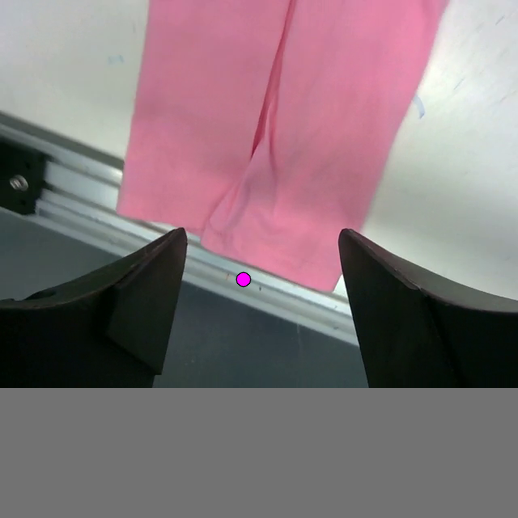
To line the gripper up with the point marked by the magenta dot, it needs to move 0.8 inches to the left.
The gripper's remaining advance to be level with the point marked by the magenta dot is 2.4 inches.
